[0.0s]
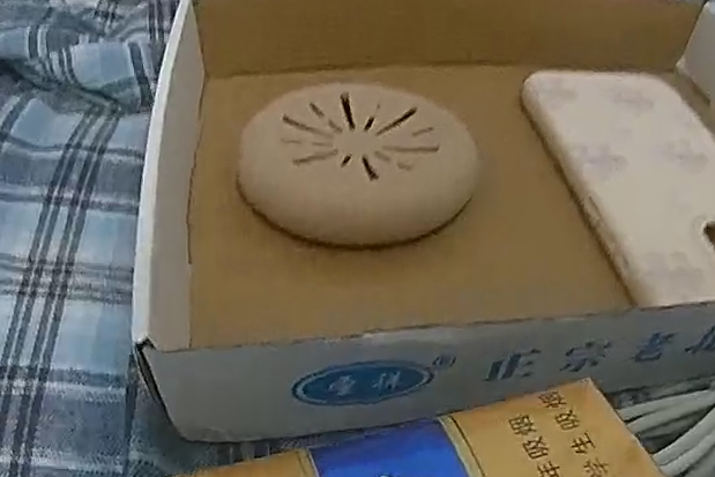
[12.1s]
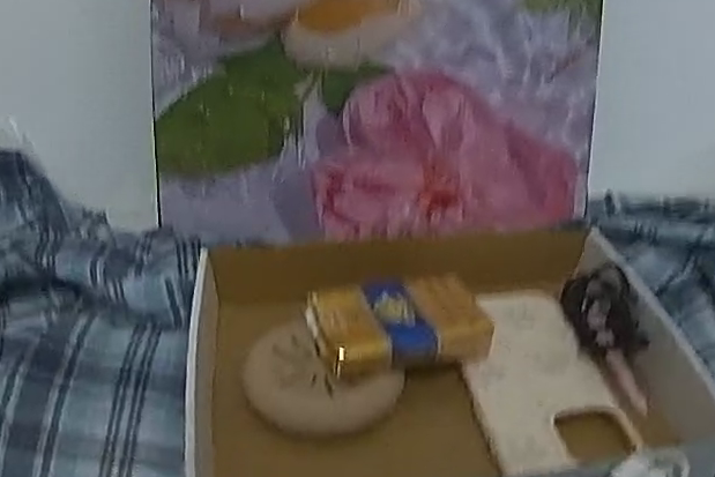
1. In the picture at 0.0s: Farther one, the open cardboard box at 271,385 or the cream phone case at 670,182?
The cream phone case
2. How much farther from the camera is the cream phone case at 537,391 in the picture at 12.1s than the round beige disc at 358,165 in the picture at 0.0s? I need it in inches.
5.3 inches
